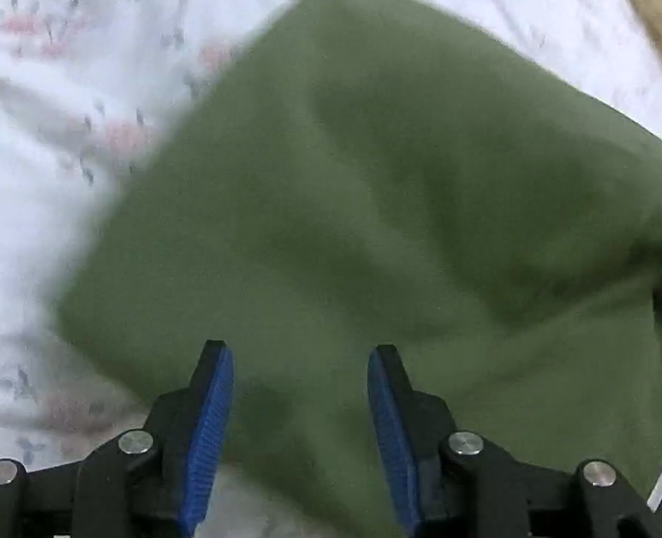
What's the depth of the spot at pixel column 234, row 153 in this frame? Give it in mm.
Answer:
The spot at pixel column 234, row 153 is at a depth of 145 mm.
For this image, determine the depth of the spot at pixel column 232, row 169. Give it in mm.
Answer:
The distance between the lens and the spot at pixel column 232, row 169 is 144 mm.
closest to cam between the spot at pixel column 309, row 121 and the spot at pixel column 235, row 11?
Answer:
For the spot at pixel column 309, row 121 versus the spot at pixel column 235, row 11, closer to the camera is the spot at pixel column 309, row 121.
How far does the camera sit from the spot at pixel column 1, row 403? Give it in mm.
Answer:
From where the picture was taken, the spot at pixel column 1, row 403 is about 142 mm away.
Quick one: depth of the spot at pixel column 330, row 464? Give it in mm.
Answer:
Seen from the camera, the spot at pixel column 330, row 464 lies at a depth of 134 mm.
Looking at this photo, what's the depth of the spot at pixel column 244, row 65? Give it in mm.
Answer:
The spot at pixel column 244, row 65 appears at a camera distance of 155 mm.
